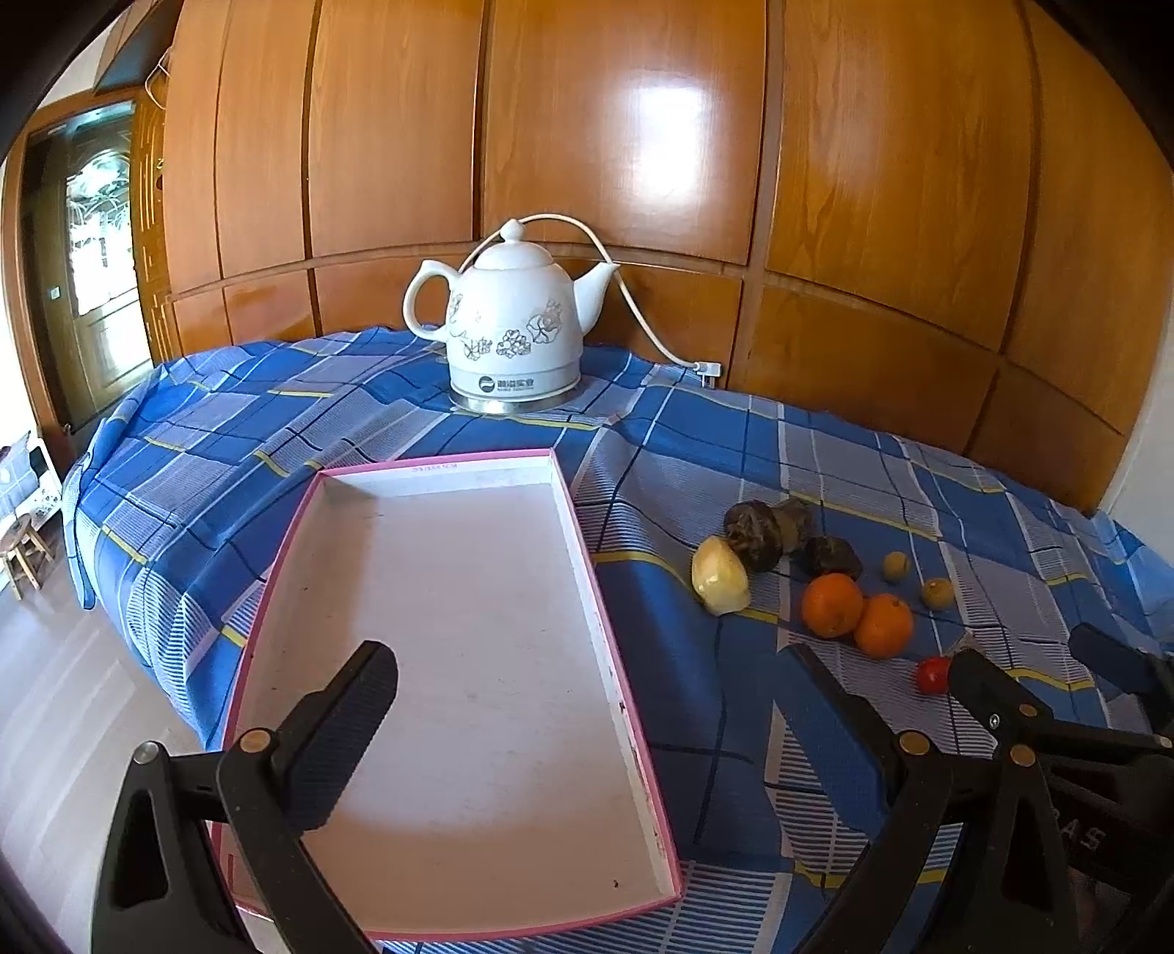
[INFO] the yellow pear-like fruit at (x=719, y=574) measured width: 3.2 cm
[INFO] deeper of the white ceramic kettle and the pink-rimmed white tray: the white ceramic kettle
